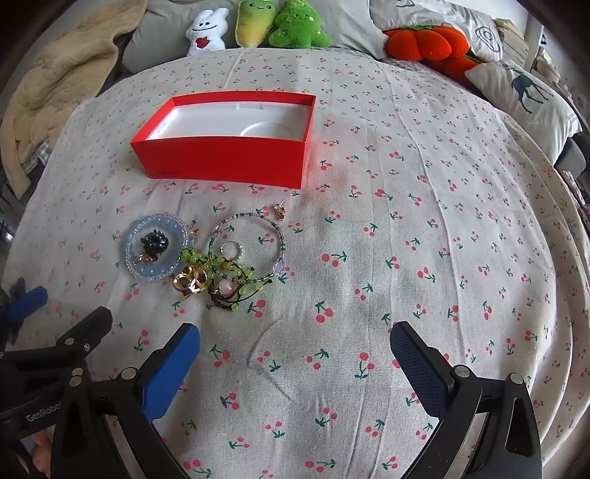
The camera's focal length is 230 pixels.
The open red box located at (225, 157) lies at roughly 17.8 centimetres from the camera.
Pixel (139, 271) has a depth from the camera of 15.9 centimetres.
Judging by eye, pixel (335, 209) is 18.8 centimetres from the camera.
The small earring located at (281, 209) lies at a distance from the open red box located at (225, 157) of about 6.9 centimetres.
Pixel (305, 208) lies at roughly 19.1 centimetres from the camera.
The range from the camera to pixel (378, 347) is 13.4 centimetres.
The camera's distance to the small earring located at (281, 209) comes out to 18.9 centimetres.
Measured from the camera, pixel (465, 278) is 16.2 centimetres away.
